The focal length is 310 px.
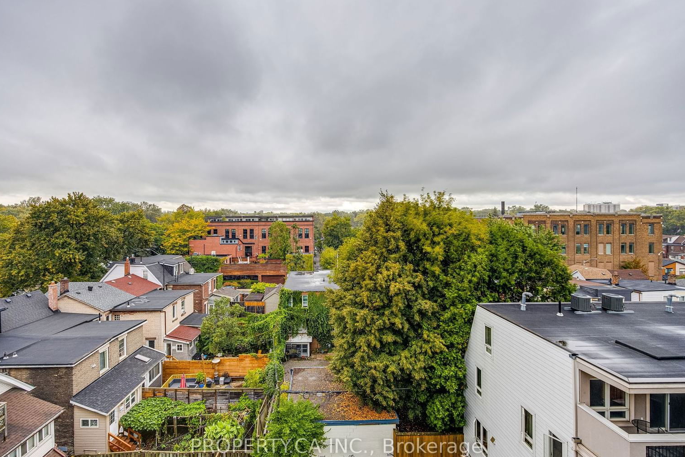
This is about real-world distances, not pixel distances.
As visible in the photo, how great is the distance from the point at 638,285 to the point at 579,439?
1044 inches

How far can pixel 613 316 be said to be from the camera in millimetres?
10938

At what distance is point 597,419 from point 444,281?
324 inches

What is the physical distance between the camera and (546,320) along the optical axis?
10704 millimetres

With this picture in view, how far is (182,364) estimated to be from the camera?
2033 cm

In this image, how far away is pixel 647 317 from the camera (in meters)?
10.9

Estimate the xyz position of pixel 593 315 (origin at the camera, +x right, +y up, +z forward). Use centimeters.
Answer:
(882, -309, 1119)

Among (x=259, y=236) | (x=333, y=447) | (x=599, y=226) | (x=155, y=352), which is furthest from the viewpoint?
(x=259, y=236)

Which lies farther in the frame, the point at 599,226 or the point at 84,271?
the point at 599,226

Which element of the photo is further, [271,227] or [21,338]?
[271,227]

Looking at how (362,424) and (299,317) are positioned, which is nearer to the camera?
(362,424)

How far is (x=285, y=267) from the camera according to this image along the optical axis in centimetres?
4861

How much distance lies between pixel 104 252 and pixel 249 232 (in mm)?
32367

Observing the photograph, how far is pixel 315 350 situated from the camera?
24493mm

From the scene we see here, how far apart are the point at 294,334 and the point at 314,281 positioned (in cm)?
491

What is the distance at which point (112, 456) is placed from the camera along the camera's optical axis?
39.1 ft

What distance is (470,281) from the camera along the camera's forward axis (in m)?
14.7

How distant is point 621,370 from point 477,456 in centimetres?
854

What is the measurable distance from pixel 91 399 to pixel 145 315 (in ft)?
28.5

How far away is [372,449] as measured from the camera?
13.0 meters

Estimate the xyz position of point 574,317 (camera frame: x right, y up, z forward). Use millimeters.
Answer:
(8046, -3110, 11039)

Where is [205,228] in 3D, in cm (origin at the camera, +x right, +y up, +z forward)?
(-2517, -16, 5730)

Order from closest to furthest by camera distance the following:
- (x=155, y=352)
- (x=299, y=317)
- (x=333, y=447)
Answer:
(x=333, y=447)
(x=155, y=352)
(x=299, y=317)
